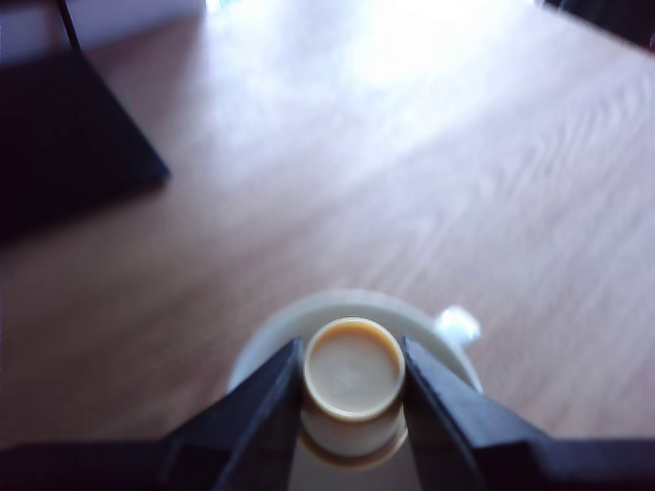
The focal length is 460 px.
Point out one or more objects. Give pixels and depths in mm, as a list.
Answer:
- capsule [355, 370]: 107 mm

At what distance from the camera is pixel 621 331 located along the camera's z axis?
9.90 inches

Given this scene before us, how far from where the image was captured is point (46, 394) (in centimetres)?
21.4

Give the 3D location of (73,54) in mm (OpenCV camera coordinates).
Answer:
(-207, -157, 383)

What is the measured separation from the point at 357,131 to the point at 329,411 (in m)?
0.280

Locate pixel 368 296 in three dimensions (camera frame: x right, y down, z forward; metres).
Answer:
(0.024, 0.028, 0.259)

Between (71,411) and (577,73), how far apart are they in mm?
467

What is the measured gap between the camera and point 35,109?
13.22 inches

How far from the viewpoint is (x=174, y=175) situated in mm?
309

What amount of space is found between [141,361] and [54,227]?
108mm

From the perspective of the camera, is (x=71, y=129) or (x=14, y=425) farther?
(x=71, y=129)

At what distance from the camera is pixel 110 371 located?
0.223 m

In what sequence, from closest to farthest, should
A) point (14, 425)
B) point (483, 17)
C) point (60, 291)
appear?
point (14, 425) → point (60, 291) → point (483, 17)

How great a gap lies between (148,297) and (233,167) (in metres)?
0.111

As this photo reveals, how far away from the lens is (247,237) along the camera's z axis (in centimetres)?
28.0

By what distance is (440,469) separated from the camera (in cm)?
9.2

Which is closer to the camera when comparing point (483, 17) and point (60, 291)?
point (60, 291)

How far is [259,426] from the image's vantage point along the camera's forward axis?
88 mm
